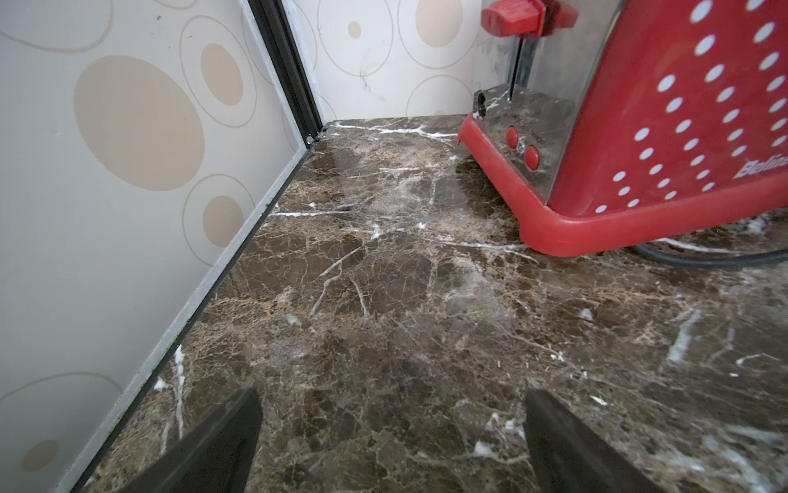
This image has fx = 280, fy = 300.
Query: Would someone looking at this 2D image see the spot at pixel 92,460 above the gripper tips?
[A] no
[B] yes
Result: [A] no
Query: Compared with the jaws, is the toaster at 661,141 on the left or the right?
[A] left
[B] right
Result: [B] right
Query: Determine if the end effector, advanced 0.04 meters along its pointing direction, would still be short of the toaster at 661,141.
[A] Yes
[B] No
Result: [A] Yes
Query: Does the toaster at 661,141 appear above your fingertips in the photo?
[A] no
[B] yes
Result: [B] yes
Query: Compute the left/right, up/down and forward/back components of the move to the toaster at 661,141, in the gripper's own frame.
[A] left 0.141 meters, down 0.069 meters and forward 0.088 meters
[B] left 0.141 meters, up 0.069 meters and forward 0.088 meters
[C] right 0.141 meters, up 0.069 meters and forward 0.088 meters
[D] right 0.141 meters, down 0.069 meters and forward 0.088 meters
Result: [C] right 0.141 meters, up 0.069 meters and forward 0.088 meters
